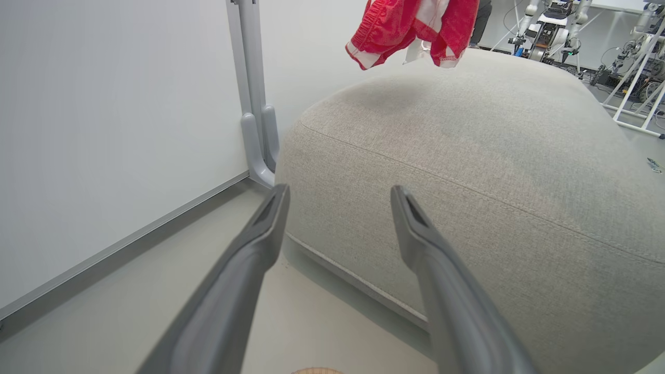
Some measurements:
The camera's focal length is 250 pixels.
### What's the as-the-crow-flies distance from the seat seen at (467, 156) to point (247, 26)? In m, please. Number only.
0.544

### I'd like the distance from the camera to point (316, 240). In m, please. Number only.
0.449

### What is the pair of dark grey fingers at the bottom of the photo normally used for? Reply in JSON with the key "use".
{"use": "gripping and picking up objects"}

### i need the depth for point (247, 26)
In m, please. Number only.
0.548

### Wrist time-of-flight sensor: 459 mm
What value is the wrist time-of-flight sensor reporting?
The wrist time-of-flight sensor is reporting 459 mm.

### Who's closer to the camera, the grey post seen at (254, 104) or the seat seen at (467, 156)?
seat

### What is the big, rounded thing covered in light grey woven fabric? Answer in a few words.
A padded seat, like a pouf

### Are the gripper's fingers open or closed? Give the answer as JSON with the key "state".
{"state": "open"}

